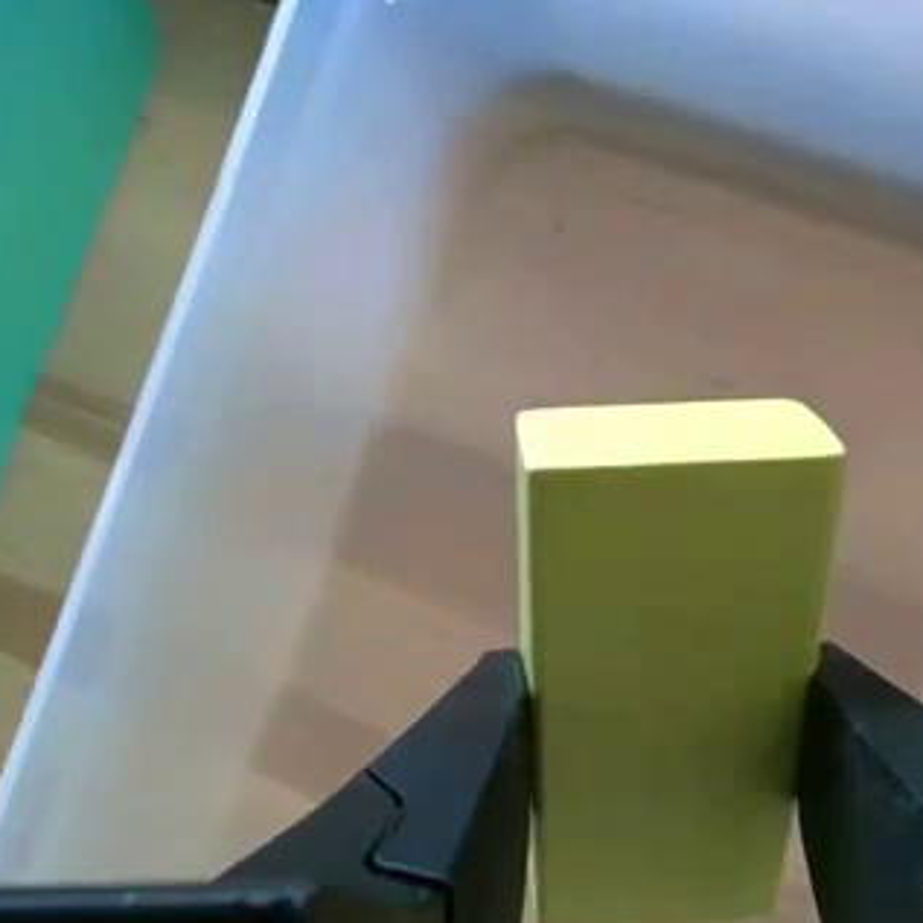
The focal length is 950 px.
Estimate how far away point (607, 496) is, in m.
0.083
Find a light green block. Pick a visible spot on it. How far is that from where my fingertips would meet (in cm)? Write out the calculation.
Where the fingertips would meet: at (659, 690), depth ≈ 10.9 cm
Light green block: at (679, 493), depth ≈ 8.4 cm
Ahead = object depth - fingertip depth = 8.4 - 10.9 = -2.5 cm
Right of the fingertips ≈ -0.1 cm
Down from the fingertips ≈ -2.2 cm
Total distance = sqrt(ahead^2 + right^2 + down^2) = sqrt((-2.5)^2 + (-0.1)^2 + (-2.2)^2) = 3.3 cm
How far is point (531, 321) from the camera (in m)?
0.178
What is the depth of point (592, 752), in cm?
9.5
